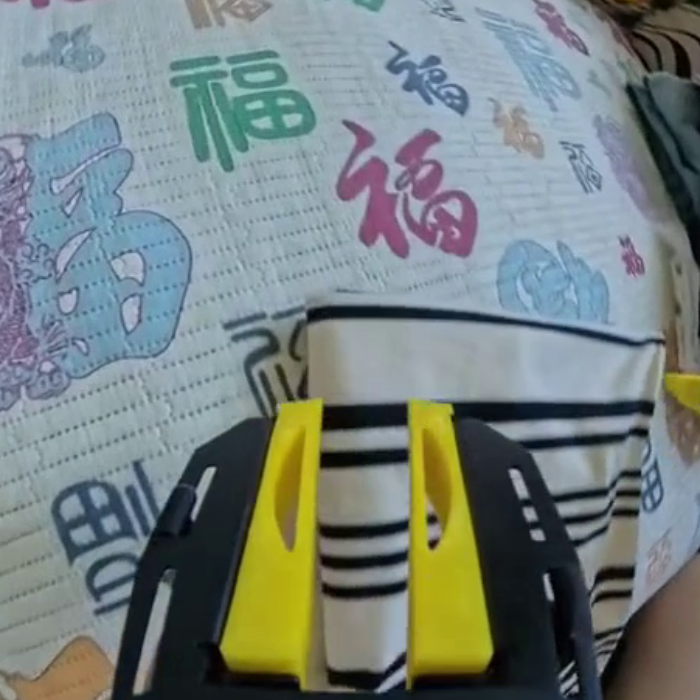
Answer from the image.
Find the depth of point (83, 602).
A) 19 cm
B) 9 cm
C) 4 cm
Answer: A
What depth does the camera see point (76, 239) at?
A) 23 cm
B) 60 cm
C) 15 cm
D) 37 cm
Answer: A
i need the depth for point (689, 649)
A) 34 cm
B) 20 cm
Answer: A
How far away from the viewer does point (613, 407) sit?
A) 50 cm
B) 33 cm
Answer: B
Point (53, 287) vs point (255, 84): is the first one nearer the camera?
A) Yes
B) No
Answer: A
